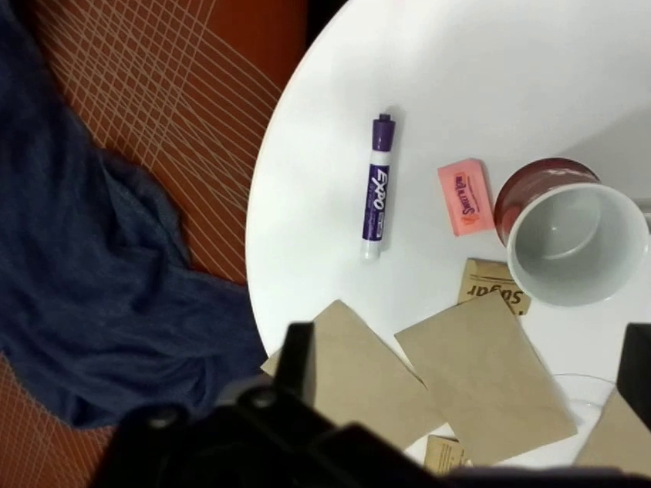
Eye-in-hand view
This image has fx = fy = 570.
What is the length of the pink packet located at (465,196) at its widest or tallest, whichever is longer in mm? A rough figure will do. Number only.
61

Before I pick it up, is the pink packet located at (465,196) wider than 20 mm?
yep

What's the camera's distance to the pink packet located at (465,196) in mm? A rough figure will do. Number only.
462

